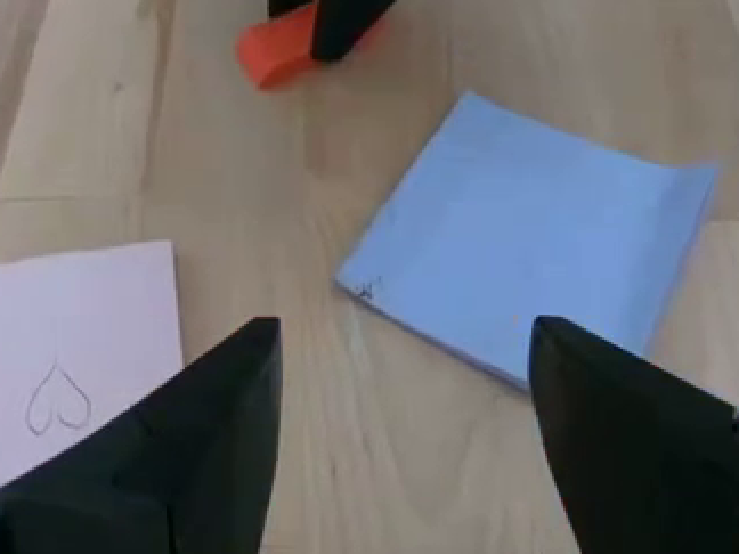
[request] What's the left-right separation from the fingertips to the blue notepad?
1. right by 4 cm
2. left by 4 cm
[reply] 1
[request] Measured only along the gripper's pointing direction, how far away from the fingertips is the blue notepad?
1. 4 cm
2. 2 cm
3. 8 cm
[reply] 3
